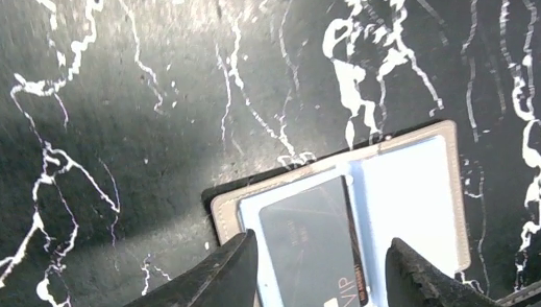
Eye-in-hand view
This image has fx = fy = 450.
Query: what depth is the point at [70, 199] at
I need it in millimetres. No need to be exact. Digits only.
Result: 211
Query: what depth is the point at [446, 65] at
I need it in millimetres. No need to be exact. Digits only.
Result: 271
Query: what depth is the point at [347, 223] at
I need it in millimetres. No need to be exact. Digits only.
Result: 248
Query: what depth is the point at [53, 67] at
I need it in millimetres. No need to be exact. Digits only.
Result: 202
Query: what depth is the point at [195, 96] at
I need it in millimetres. No need to be exact. Digits only.
Result: 223
Query: what depth is the point at [519, 4] at
I need it in millimetres. No need to be exact. Digits only.
Result: 285
Query: What's the depth of the point at [211, 236] in this frame? I need it in millimetres. No need to be exact. Digits only.
Result: 235
